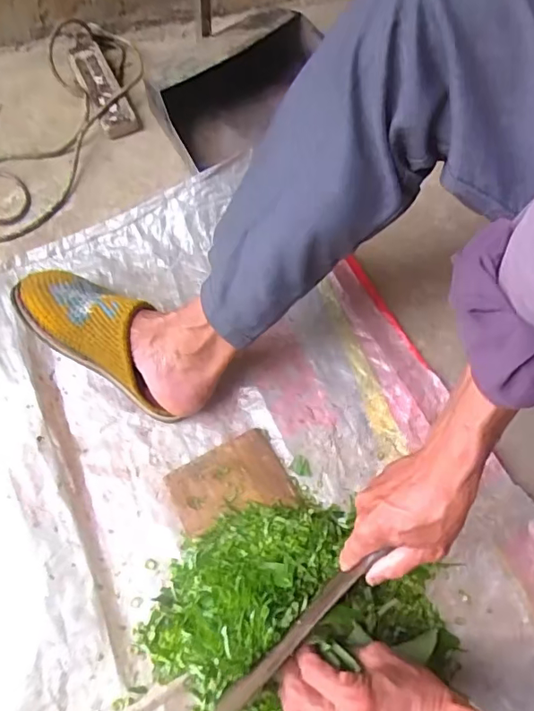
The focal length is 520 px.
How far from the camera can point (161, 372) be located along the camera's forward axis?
58.6 centimetres

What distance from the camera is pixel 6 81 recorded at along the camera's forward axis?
0.859 metres

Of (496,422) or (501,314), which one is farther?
(496,422)

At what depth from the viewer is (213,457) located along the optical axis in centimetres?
60.8

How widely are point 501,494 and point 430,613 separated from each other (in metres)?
0.155

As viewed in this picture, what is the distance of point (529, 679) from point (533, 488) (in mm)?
197

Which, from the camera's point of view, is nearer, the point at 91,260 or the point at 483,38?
the point at 483,38

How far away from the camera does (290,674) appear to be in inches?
17.30

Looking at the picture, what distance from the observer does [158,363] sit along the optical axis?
1.914 ft

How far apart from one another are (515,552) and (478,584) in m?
0.057

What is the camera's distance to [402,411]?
0.650m

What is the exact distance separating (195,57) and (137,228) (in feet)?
0.877

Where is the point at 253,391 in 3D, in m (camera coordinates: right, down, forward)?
(-0.017, 0.045, 0.652)

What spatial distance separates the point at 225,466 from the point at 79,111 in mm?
622

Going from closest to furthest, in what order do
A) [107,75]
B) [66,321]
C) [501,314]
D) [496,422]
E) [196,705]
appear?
1. [501,314]
2. [496,422]
3. [196,705]
4. [66,321]
5. [107,75]

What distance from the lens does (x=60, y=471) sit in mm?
606

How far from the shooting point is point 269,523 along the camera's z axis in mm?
549

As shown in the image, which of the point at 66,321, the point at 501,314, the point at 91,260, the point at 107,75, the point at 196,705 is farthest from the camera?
the point at 107,75

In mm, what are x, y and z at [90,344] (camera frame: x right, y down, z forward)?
(-202, -13, 596)

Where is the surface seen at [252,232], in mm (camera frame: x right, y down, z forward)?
(-14, -114, 482)

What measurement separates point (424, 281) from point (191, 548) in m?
0.460

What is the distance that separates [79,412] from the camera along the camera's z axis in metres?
0.642

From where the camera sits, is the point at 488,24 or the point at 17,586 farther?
the point at 17,586
